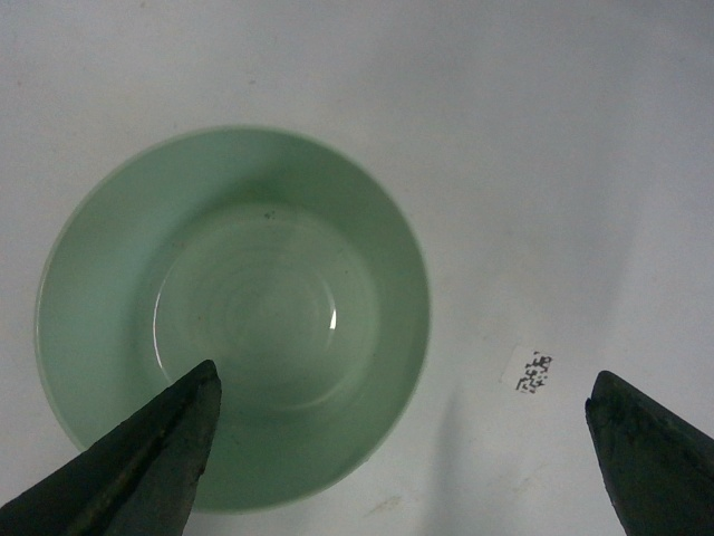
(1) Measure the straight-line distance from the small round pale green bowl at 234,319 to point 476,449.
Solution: 11.1 centimeters.
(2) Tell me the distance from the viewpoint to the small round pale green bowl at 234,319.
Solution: 17.8 centimeters.
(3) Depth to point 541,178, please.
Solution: 20.5 centimeters.
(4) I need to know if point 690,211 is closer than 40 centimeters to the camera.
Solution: Yes.
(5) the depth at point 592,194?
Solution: 20.6 centimeters.
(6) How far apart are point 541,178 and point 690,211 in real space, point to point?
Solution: 7.5 centimeters.
